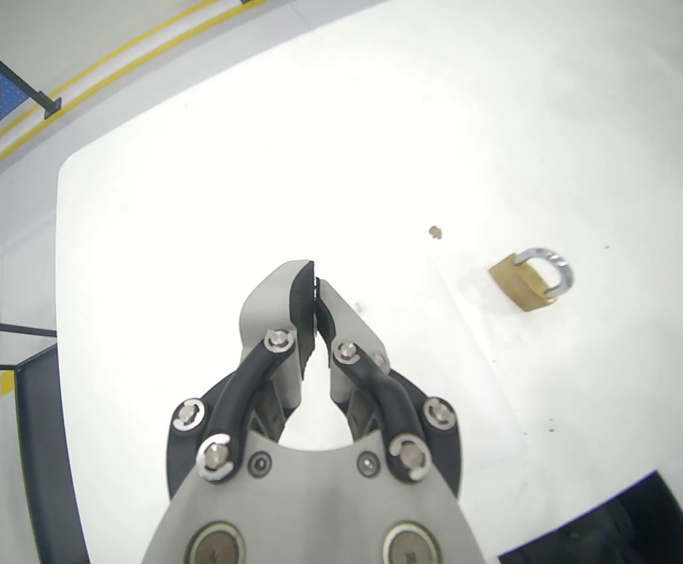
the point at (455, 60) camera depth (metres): 0.279
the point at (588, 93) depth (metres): 0.247
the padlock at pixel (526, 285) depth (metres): 0.182
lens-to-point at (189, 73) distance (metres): 1.292
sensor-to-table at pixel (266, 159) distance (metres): 0.283
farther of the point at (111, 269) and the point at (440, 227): point at (111, 269)
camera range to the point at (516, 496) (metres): 0.170
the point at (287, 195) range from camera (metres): 0.267
